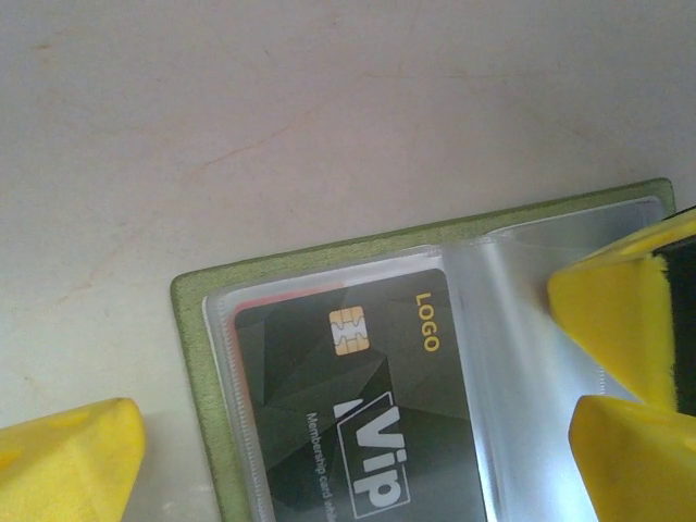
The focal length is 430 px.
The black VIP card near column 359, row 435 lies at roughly 10.6cm from the camera.
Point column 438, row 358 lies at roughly 11.0cm from the camera.
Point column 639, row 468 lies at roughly 7.2cm from the camera.
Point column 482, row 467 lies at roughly 11.4cm from the camera.
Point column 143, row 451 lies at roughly 9.5cm from the camera.
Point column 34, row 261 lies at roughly 10.0cm from the camera.
